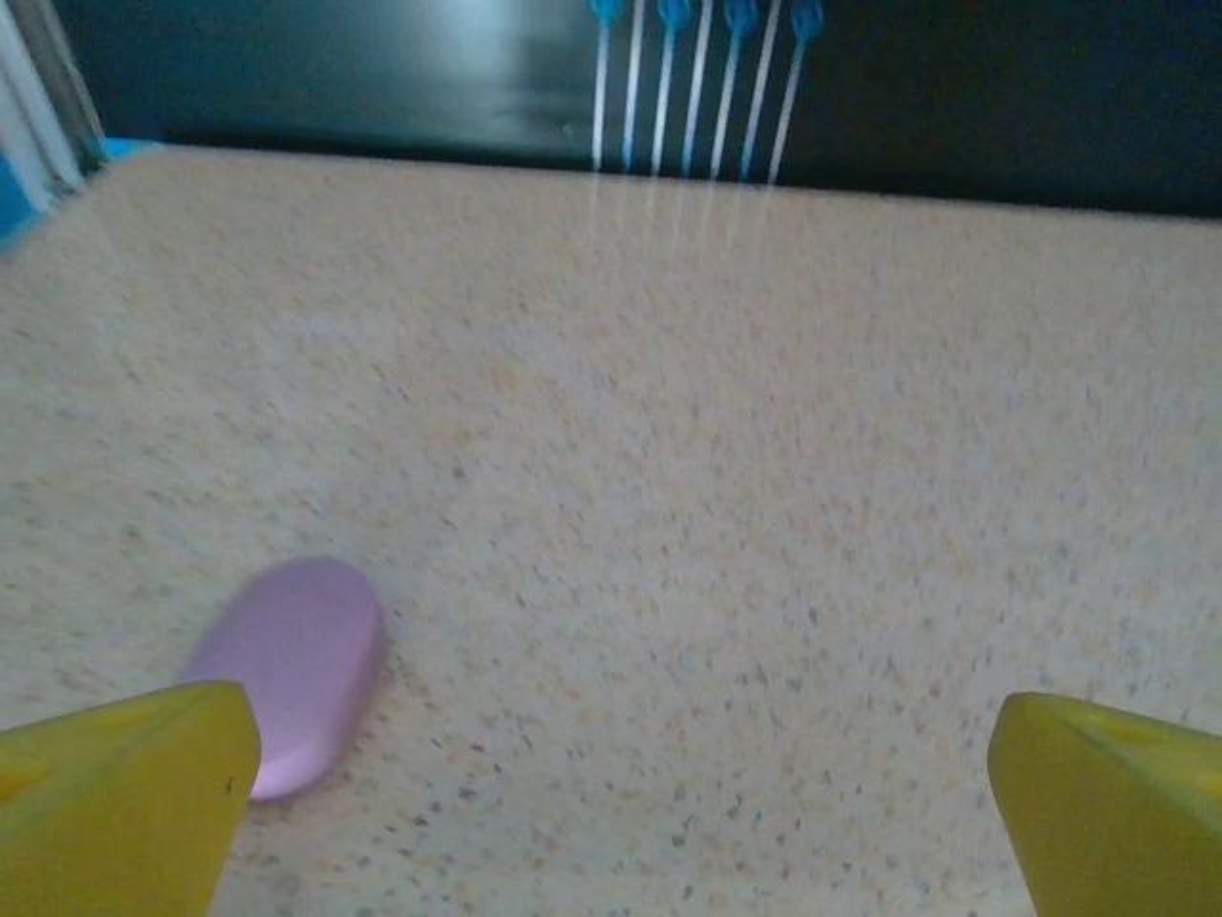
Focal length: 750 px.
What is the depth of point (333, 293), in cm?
33.3
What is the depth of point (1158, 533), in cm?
26.4
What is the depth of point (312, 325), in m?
0.31
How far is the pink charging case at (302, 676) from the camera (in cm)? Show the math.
Real size ≈ 5.2 cm
Opposite edges: (246, 584), (345, 748)
Apparent size = √((345 − 246)² + (748 − 584)²) = 192 px
Depth = focal length × real size / apparent size = 750 × 5.2 / 192 = 20.3 cm
